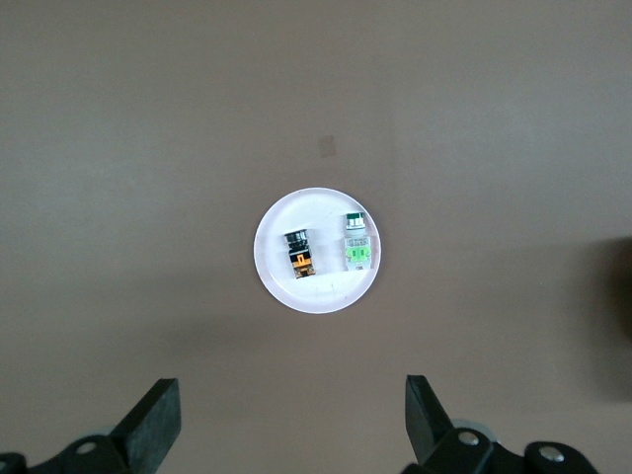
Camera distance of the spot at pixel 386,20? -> The camera is 21.0 in from the spot at pixel 386,20.
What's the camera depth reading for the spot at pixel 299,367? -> The camera is 23.3 in from the spot at pixel 299,367.
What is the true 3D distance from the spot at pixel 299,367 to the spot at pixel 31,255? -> Close to 17.6 in.
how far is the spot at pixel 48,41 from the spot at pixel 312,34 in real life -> I get 14.9 in.
